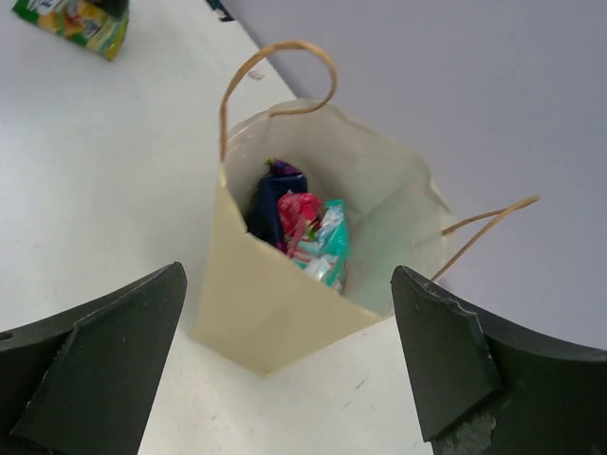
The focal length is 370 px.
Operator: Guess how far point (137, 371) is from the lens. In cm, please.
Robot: Around 10.7 centimetres.
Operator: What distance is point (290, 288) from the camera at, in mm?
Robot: 281 millimetres, roughly.
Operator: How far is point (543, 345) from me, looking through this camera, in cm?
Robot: 7.2 centimetres from the camera.
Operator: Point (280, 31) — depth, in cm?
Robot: I'd say 71.2 centimetres.
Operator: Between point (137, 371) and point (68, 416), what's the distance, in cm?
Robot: Best guess: 3.1 centimetres.
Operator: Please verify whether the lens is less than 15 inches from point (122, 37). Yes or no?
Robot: no
